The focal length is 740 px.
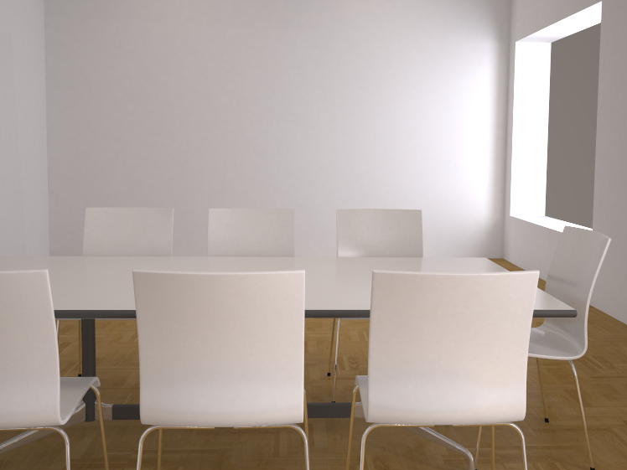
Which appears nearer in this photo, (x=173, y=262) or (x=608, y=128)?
(x=173, y=262)

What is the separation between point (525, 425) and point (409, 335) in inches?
62.4

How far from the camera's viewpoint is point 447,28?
27.2 feet

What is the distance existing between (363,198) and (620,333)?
3.87 metres

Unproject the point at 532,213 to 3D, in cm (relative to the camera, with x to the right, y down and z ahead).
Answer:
(248, -25, 832)

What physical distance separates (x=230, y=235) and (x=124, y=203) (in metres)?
4.68

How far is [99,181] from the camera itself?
8393mm

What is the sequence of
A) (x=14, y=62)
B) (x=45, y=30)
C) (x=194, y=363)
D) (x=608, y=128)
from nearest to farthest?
(x=194, y=363) → (x=608, y=128) → (x=14, y=62) → (x=45, y=30)

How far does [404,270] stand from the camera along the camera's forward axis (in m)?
3.32

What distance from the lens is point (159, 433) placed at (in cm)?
261

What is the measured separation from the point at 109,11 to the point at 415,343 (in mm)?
7109

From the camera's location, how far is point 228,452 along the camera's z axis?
312cm

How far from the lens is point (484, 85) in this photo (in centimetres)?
837

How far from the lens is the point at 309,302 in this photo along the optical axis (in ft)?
8.63

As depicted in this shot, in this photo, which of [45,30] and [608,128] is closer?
[608,128]

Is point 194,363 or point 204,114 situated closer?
point 194,363

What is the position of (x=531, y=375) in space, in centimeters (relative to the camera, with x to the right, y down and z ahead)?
(122, 79, 417)

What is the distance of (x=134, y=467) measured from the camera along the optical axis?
9.79 ft

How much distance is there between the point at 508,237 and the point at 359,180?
1.82 metres

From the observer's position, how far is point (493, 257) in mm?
8612

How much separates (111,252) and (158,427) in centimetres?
196

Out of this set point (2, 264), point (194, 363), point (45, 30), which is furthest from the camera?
point (45, 30)

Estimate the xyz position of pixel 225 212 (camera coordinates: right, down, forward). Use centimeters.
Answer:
(-48, -13, 409)
